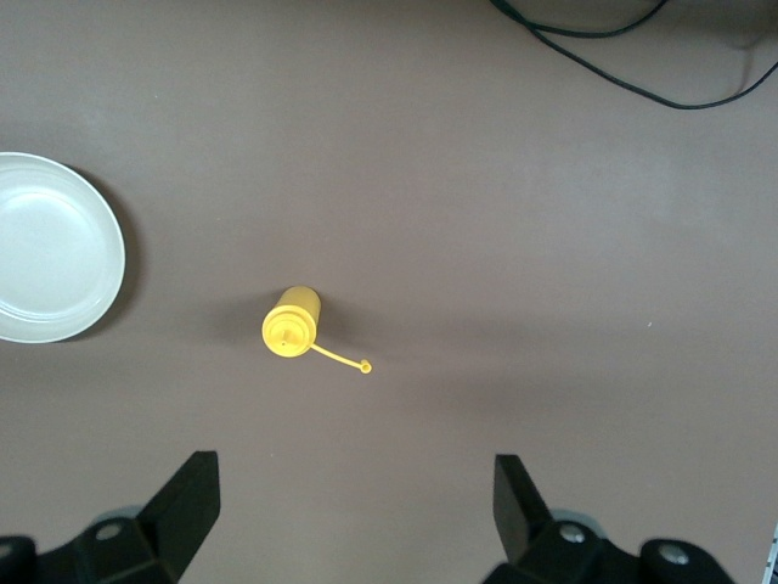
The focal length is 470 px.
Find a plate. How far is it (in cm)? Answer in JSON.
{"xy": [61, 234], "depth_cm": 50.6}
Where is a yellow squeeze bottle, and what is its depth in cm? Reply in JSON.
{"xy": [289, 325], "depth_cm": 40.8}
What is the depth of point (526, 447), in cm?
62.1
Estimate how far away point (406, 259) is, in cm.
56.0
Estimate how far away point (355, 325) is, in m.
0.567
